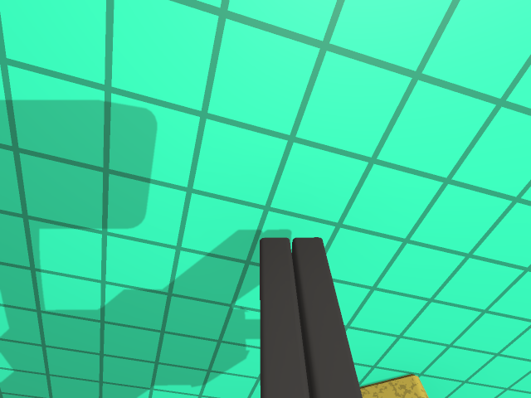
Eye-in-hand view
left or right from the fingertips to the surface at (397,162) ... right
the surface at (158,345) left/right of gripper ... left
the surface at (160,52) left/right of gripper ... left
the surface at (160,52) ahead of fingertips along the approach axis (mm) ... 13
